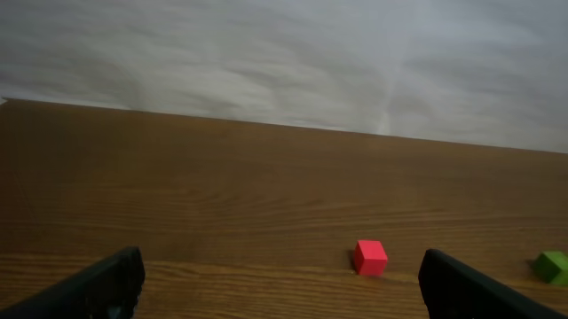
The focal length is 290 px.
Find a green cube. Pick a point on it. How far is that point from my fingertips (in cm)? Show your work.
Where the fingertips would meet: pixel (278, 266), depth ≈ 9.6 cm
Green cube: pixel (551, 262), depth ≈ 33.3 cm
Ahead = object depth - fingertip depth = 33.3 - 9.6 = 23.7 cm
Right of the fingertips ≈ 31.9 cm
Down from the fingertips ≈ 8.4 cm
Straight-line distance = sqrt(ahead^2 + right^2 + down^2) = sqrt(23.7^2 + 31.9^2 + 8.4^2) = 40.6 cm
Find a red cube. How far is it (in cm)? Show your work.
Pixel: (369, 258)
Opposite edges: (354, 256), (387, 259)
Size in the image = sqrt((387 - 354)^2 + (259 - 256)^2) = 33 px
Physical size ≈ 3.4 cm
Depth = focal length * physical size / size in the image = 290 * 3.4 / 33 = 29.9 cm
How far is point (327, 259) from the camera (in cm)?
32.8
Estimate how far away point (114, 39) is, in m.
0.567
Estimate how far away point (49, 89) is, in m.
0.615
